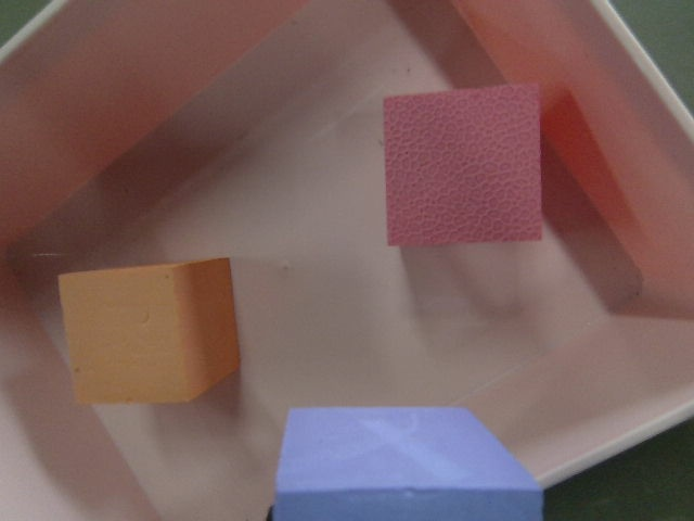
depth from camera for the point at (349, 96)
Approximately 0.267m.

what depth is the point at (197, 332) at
0.239m or so.

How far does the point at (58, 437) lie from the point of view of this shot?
0.278m from the camera.

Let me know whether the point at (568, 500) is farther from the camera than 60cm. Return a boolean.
false

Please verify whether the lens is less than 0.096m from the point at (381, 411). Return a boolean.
false

